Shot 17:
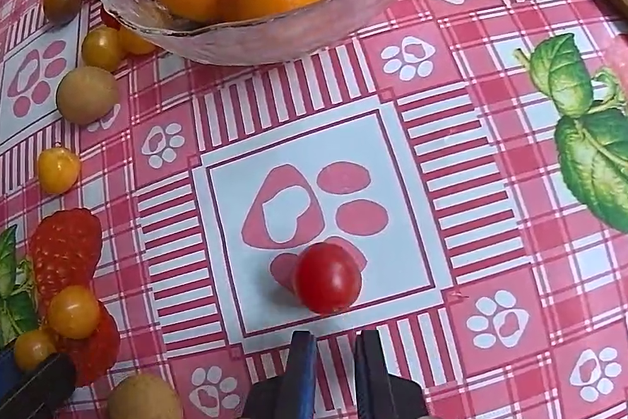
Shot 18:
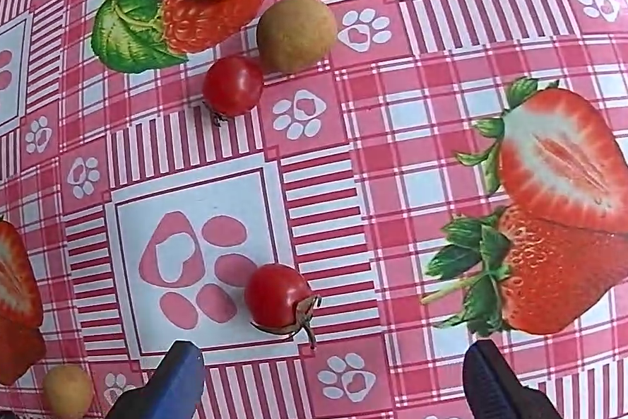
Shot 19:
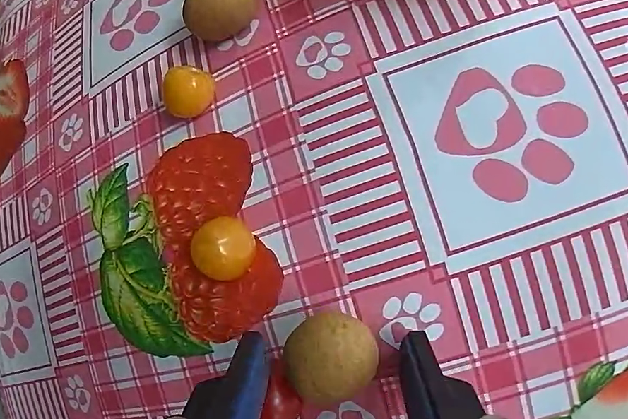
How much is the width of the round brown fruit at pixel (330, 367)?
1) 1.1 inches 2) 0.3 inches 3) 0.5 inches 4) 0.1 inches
1
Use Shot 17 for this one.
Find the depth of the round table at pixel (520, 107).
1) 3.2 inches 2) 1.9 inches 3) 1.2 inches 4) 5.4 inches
4
